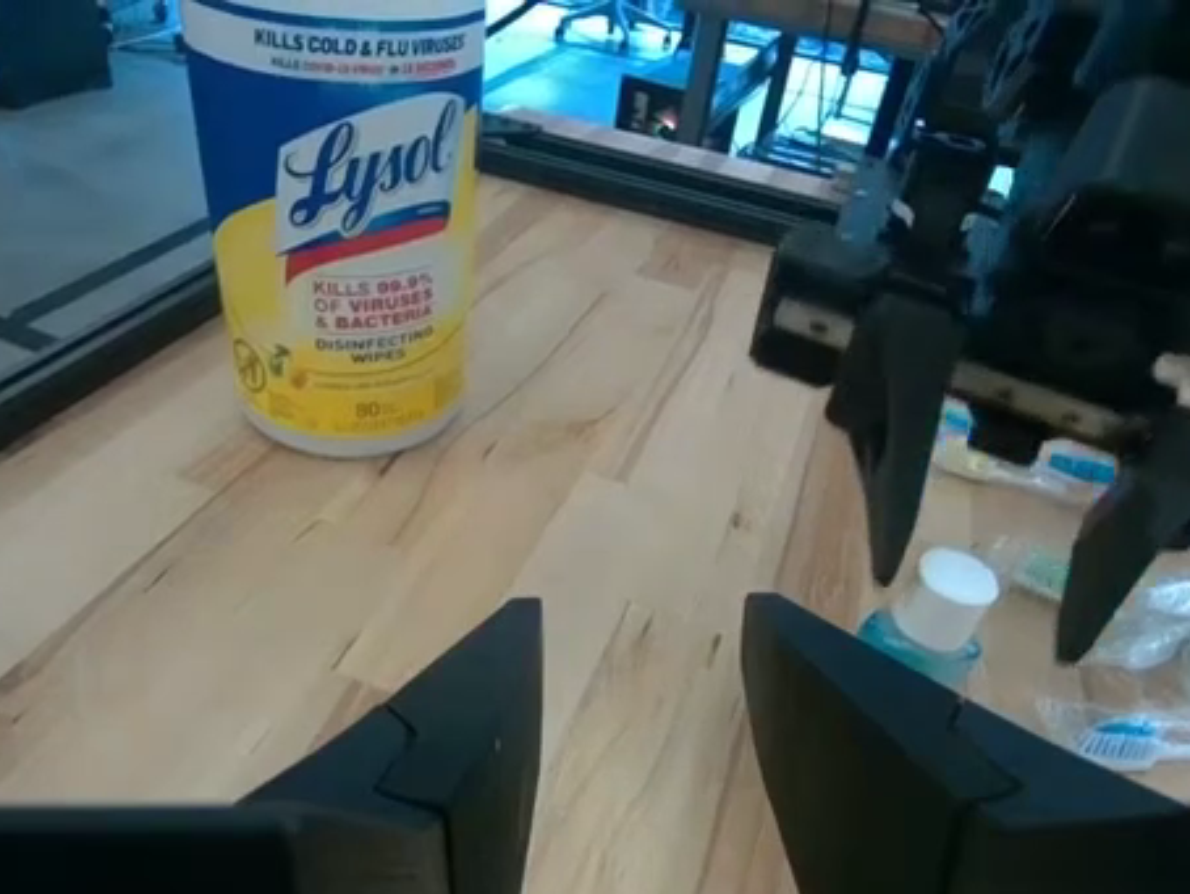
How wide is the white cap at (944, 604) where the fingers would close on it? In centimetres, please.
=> 1.8
